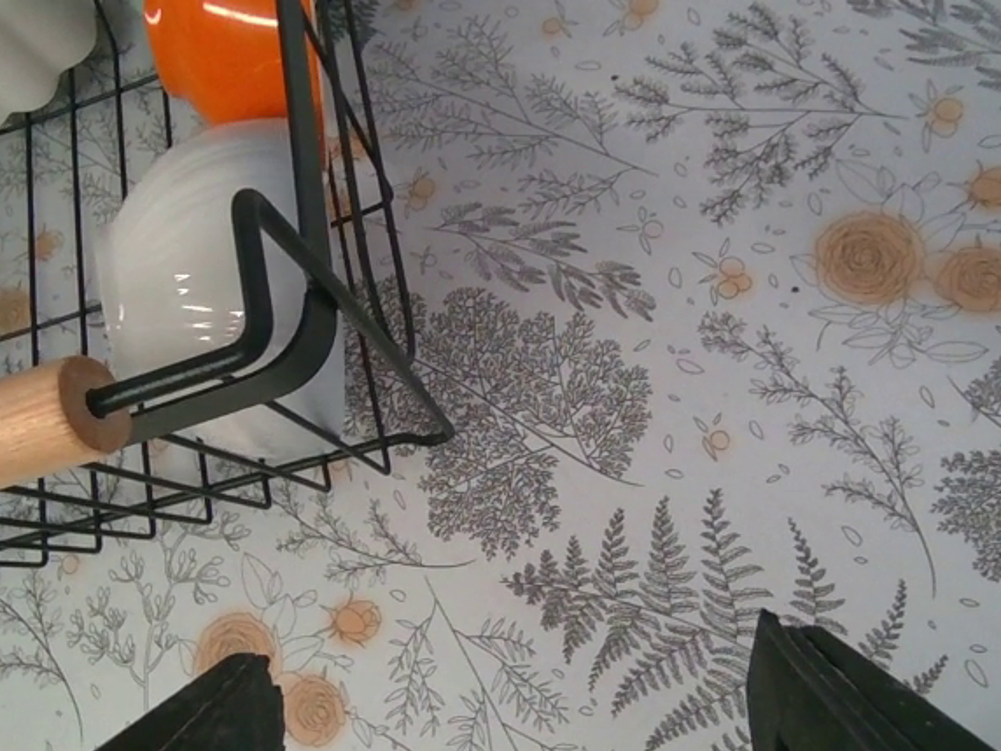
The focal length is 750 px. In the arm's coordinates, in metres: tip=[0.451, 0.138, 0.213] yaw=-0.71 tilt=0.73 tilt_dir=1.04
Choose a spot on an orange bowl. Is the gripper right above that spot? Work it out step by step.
Orange bowl: at (216, 39)
Where the gripper would land: (605, 657)
Offset right in the picture ≈ -0.122 m
Offset up in the picture ≈ 0.214 m
Picture right, in the arm's axes = (cos(yaw), sin(yaw)) = (cos(-0.71), sin(-0.71)) = (0.758, -0.652)
Picture up, in the arm's axes = (-sin(yaw), cos(yaw)) = (0.652, 0.758)
Move = offset right × picture right + offset up × picture up = -0.122 × (0.758, -0.652) + 0.214 × (0.652, 0.758) = (0.047, 0.242) m
New position = tip + move = (0.451, 0.138) + (0.047, 0.242) = (0.498, 0.380) m
Distance to move = √(0.047² + 0.242²) = 0.247 m
Lined up (within 0.02 m)? 0.247 ≥ 0.02, so no
